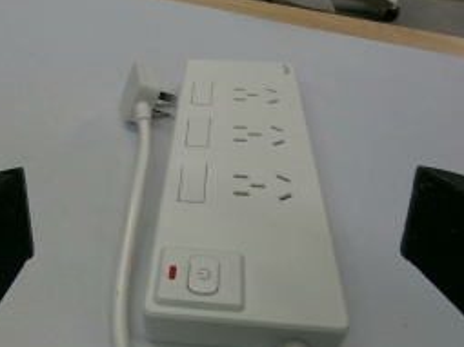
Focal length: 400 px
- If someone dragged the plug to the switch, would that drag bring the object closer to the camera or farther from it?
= closer
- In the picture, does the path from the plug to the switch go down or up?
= down
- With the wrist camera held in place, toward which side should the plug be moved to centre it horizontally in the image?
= right
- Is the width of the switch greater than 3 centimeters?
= Nope.
